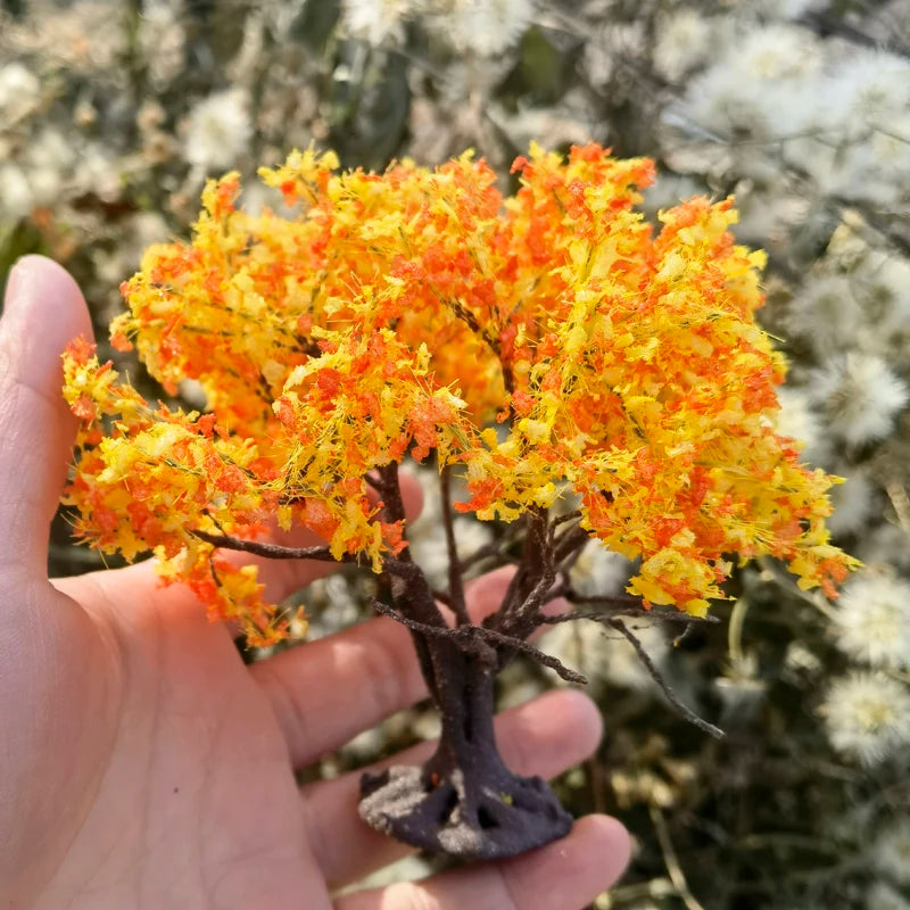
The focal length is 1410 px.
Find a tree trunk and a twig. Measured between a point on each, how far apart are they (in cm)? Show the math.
Tree trunk: at (462, 770), depth ~ 26.6 cm
Twig: at (484, 636), depth ~ 23.9 cm
Difference across the image ~ 2.9 cm
Depth difference = 26.6 - 23.9 = 2.7 cm
Straight-line distance = sqrt(difference across the image**2 + depth difference**2) = sqrt(2.9**2 + 2.7**2) = 4.0 cm
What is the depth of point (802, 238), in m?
0.30
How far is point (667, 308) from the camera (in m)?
0.21
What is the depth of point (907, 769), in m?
0.33
